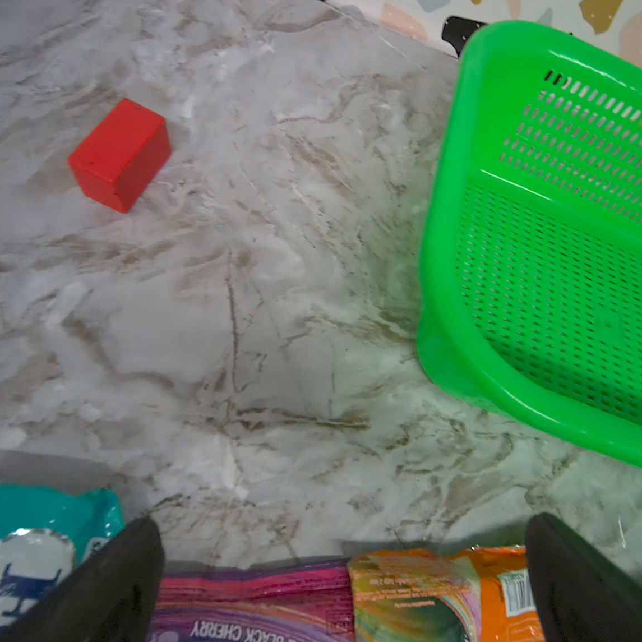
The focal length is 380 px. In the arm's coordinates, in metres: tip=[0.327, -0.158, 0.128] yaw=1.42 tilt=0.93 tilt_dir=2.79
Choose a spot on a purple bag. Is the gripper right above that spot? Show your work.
Purple bag: at (254, 608)
Going straight down, the gripper lands at: (283, 522)
Gap right in the image ~ -0.012 m
Gap up in the image ~ -0.033 m
Image right, in the arm's axes = (cos(yaw), sin(yaw)) = (cos(1.42), sin(1.42)) = (0.150, 0.989)
Image up, in the arm's axes = (-sin(yaw), cos(yaw)) = (-0.989, 0.150)
Move = gap right * image right + gap up * image up = -0.012 * (0.150, 0.989) + (-0.033) * (-0.989, 0.150) = (0.031, -0.017) m
New position = tip + move = (0.327, -0.158) + (0.031, -0.017) = (0.358, -0.175) m
Distance to move = sqrt(0.031**2 + (-0.017)**2) = 0.035 m
Lined up (within 0.02 m)? 0.035 >= 0.02, so no
